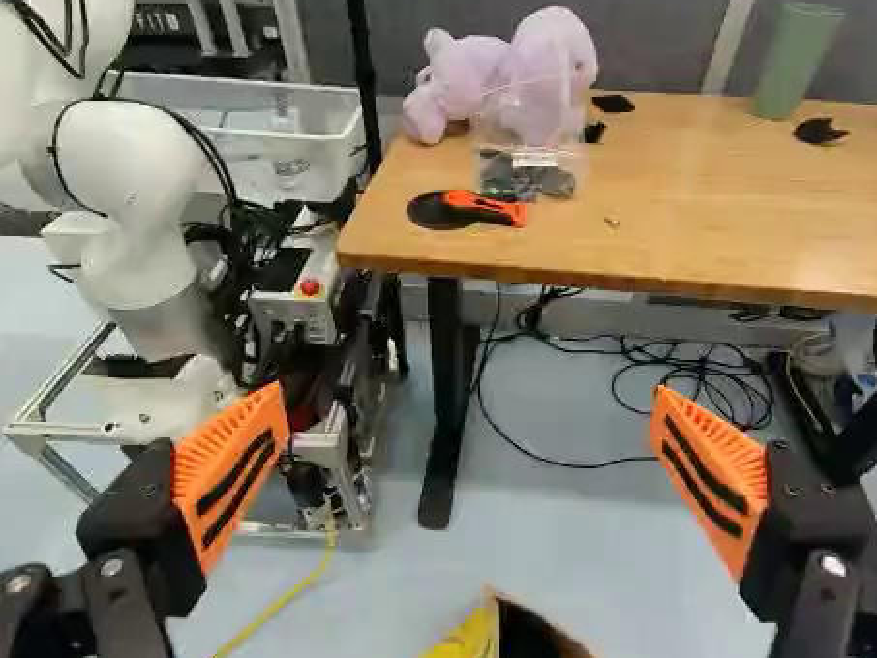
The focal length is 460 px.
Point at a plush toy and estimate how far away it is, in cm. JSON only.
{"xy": [529, 84], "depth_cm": 65.7}
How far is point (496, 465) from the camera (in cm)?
108.4
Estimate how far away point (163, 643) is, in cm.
8.9
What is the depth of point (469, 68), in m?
0.701
